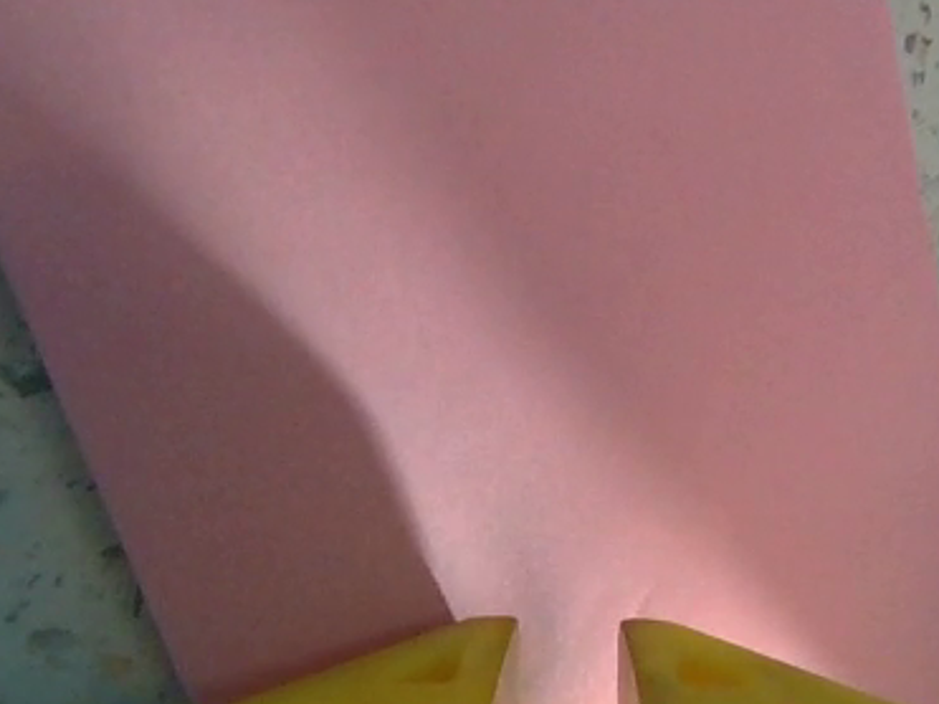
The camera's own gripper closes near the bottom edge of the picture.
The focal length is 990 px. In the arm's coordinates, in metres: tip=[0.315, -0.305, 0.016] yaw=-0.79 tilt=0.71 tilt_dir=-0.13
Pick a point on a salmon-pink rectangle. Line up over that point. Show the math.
Salmon-pink rectangle: pixel (454, 188)
Going straight down, the gripper lands at: (540, 656)
Gap right in the picture ≈ -0.010 m
Gap up in the picture ≈ 0.045 m
Picture right, in the arm's axes = (cos(yaw), sin(yaw)) = (cos(-0.79), sin(-0.79)) = (0.704, -0.710)
Picture up, in the arm's axes = (-sin(yaw), cos(yaw)) = (0.710, 0.704)
Move = gap right * picture right + gap up * picture up = -0.010 * (0.704, -0.710) + 0.045 * (0.710, 0.704) = (0.025, 0.039) m
New position = tip + move = (0.315, -0.305) + (0.025, 0.039) = (0.340, -0.266) m
Distance to move = sqrt(0.025^2 + 0.039^2) = 0.046 m
Lined up to begin with (within 0.02 m)? 0.046 >= 0.02, so no
